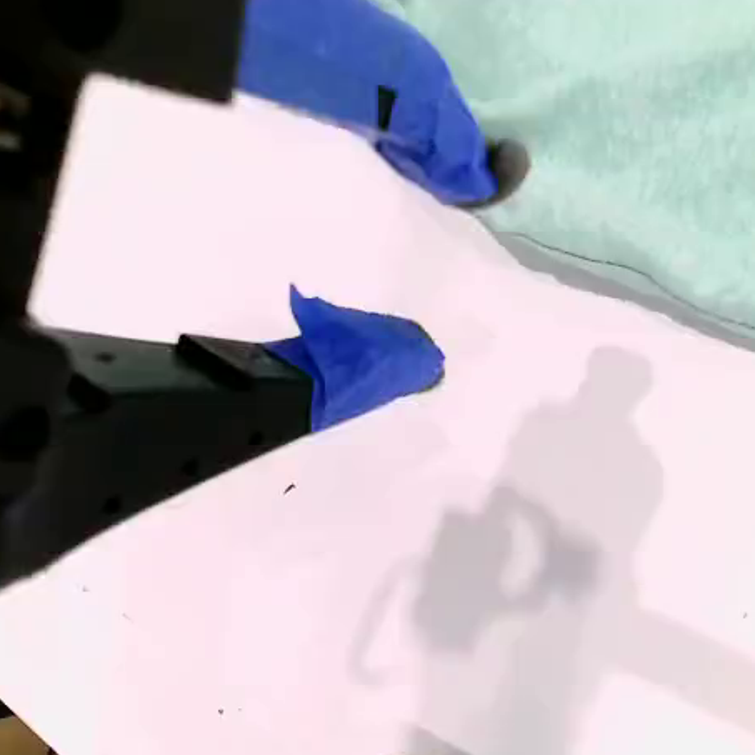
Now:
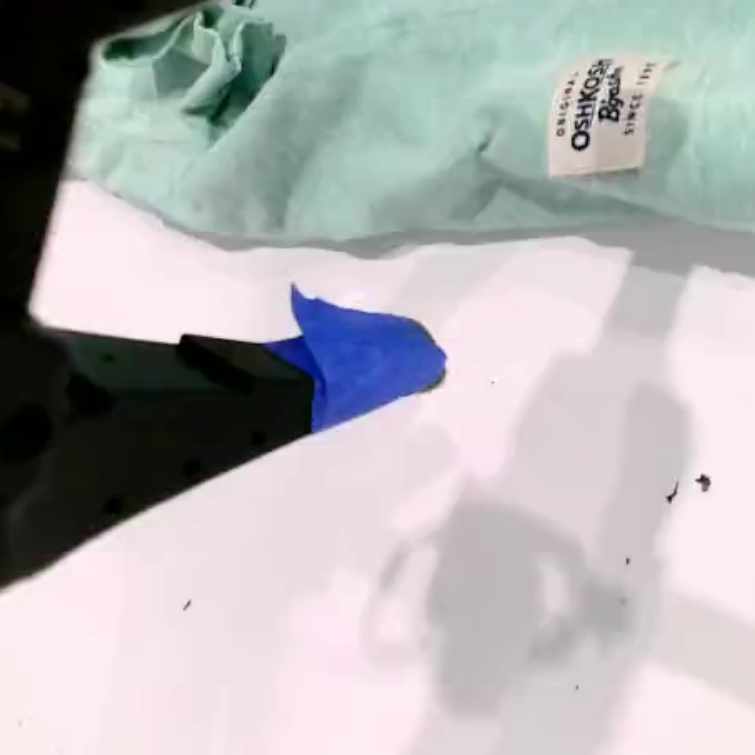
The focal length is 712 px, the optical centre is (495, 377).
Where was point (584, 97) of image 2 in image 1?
moved
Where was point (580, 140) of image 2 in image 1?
moved
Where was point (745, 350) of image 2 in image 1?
out of view
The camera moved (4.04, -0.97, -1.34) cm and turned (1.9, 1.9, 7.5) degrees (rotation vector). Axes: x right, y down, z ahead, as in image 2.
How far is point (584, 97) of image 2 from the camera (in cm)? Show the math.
In image 1: it moved, so can't triangulate
Estimated depth ≈ 14.2 cm
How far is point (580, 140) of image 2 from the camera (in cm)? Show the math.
In image 1: it moved, so can't triangulate
Estimated depth ≈ 14.2 cm
